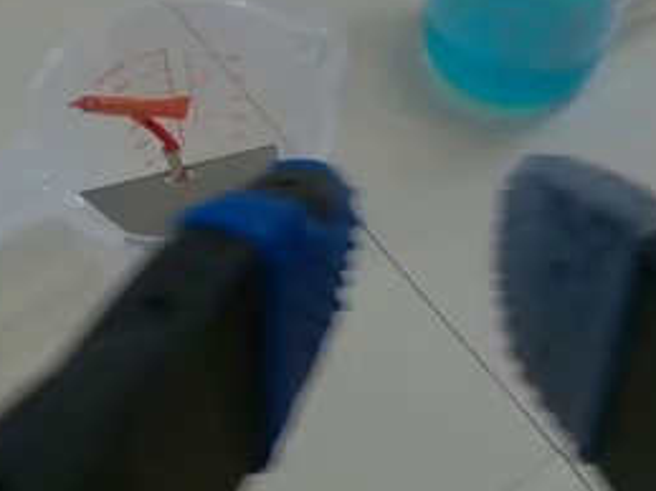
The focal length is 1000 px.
Q1. Using depth, how far is point [62, 413] from point [447, 411]?
[A] 10.2 inches
[B] 16.9 inches
A1. [A]

Q2. Using depth, how far is point [459, 241] from point [599, 34]?
[A] 2.0 inches
[B] 4.0 inches
[C] 1.0 inches
A2. [B]

Q3. Using depth, how far is point [87, 26] from point [548, 82]?
[A] 7.8 inches
[B] 16.8 inches
A3. [A]

Q4. Answer this for the image: point [62, 413] closer to the camera than point [447, 411]?
[A] Yes
[B] No
A4. [A]

Q5. Check which of point [459, 241] and point [652, 24] is farther from the camera.
[A] point [652, 24]
[B] point [459, 241]
A5. [A]

Q6. Give me the range from the camera to point [599, 34].
[A] 27.5 inches
[B] 15.2 inches
A6. [B]

